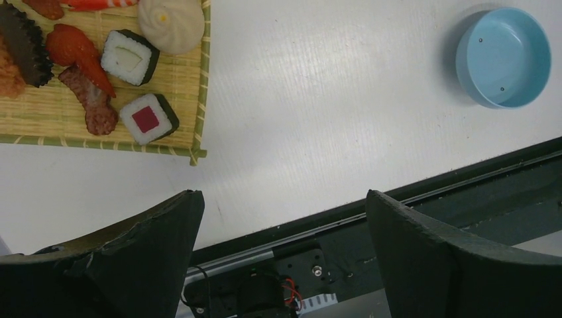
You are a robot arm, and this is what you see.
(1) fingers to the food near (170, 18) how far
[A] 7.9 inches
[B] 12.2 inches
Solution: A
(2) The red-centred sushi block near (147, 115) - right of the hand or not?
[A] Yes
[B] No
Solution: B
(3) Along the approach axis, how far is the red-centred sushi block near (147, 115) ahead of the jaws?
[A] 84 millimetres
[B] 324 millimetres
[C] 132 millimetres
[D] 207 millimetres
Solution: C
